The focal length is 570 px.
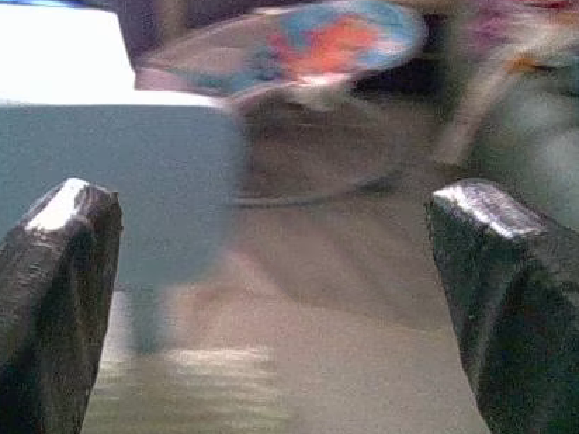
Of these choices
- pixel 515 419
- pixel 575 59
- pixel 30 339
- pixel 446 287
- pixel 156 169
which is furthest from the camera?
pixel 575 59

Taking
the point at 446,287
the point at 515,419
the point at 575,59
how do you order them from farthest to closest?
1. the point at 575,59
2. the point at 446,287
3. the point at 515,419

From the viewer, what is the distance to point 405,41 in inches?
48.92

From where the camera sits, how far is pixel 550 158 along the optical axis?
2.893 ft

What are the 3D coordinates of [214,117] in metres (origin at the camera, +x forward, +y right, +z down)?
(0.466, -0.062, -0.082)

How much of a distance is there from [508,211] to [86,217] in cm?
6.2

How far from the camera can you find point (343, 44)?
1.34 m

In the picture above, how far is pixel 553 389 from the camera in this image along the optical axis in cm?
7.1

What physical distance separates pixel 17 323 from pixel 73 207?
2.6 cm

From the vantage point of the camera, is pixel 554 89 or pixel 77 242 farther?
pixel 554 89

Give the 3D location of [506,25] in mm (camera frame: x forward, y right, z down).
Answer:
(1095, 408, -361)

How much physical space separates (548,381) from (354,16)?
1.40 m

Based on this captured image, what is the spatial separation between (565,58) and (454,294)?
3.287 feet

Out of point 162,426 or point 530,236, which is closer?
point 530,236

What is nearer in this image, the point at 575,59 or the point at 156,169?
the point at 156,169

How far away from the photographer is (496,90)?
40.80 inches

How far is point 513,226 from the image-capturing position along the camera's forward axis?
83mm

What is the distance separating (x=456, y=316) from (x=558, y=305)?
0.03m

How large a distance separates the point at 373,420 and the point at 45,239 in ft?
3.10

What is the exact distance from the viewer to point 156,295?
1.794 feet

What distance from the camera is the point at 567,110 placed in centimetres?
91.1

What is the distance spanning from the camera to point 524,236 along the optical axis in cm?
8.0

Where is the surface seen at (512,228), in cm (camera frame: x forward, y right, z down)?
(8.2, 3.0, 0.1)
